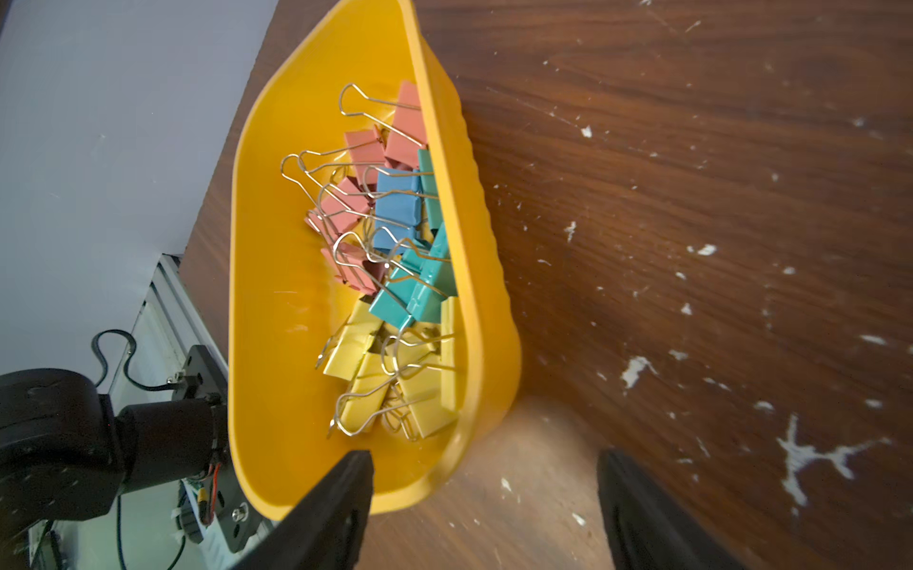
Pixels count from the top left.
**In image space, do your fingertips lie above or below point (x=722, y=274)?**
below

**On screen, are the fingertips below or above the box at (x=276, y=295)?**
below

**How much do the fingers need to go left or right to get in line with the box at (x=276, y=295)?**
5.3 inches to the left

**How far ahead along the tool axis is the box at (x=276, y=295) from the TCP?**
about 5.2 inches

